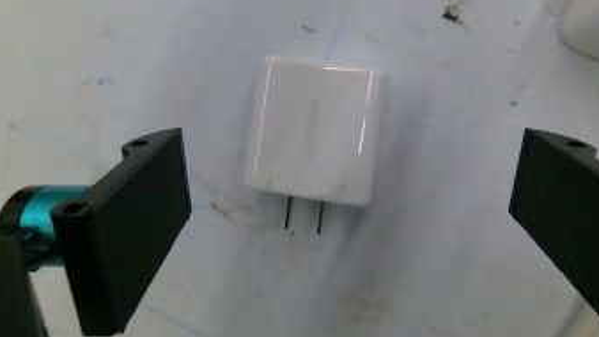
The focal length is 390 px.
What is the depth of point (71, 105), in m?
0.174
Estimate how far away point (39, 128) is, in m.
0.177
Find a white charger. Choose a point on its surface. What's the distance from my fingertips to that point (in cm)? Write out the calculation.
Where the fingertips would meet: at (348, 167), depth ~ 11.4 cm
White charger: at (319, 100), depth ~ 14.7 cm
Forward = object depth - fingertip depth = 14.7 - 11.4 = 3.3 cm
Right of the fingertips ~ -0.8 cm
Down from the fingertips ~ -2.3 cm
Straight-line distance = sqrt(forward**2 + right**2 + down**2) = sqrt(3.3**2 + (-0.8)**2 + (-2.3)**2) = 4.1 cm
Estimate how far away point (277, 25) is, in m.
0.162
